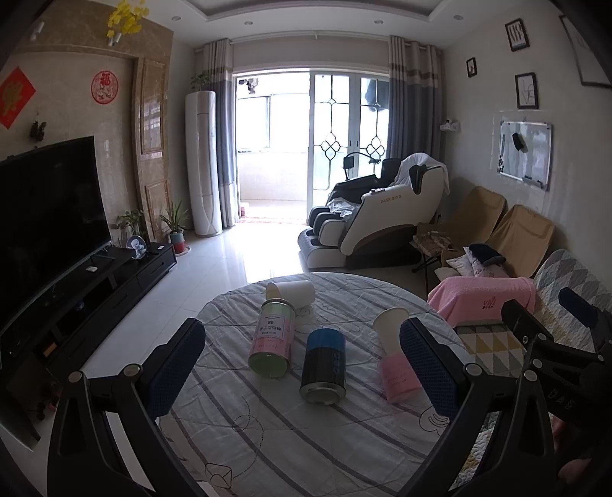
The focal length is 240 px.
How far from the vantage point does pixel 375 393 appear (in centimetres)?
30.4

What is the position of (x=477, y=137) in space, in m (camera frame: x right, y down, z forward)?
(1.645, -1.063, 1.525)

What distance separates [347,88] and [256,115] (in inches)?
52.41

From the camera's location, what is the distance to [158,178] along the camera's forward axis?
1.990 m

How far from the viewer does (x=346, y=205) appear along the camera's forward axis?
7.011ft

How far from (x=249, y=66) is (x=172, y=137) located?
129.2cm

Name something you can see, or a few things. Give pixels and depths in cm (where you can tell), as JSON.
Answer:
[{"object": "blue-black can", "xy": [325, 367], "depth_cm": 29.6}, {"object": "TV stand", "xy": [96, 279]}, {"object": "massage chair", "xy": [375, 222], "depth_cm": 180.3}, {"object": "white paper cup", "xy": [388, 329], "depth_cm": 37.5}, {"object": "round table", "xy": [306, 440], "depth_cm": 23.9}, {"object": "pink-green can", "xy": [272, 338], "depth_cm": 33.8}]

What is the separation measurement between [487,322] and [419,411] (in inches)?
34.70

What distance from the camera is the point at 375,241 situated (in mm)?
1908

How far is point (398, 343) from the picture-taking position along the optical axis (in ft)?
1.147

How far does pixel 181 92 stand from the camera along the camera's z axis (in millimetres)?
2046

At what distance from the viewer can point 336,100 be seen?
2455 millimetres

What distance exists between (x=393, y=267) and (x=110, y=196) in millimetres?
2618

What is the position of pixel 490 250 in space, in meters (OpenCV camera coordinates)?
(1.215, -0.009, 1.146)

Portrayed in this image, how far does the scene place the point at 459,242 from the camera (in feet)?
5.499

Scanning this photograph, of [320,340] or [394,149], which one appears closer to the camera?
[320,340]

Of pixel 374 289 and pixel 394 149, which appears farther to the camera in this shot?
pixel 394 149
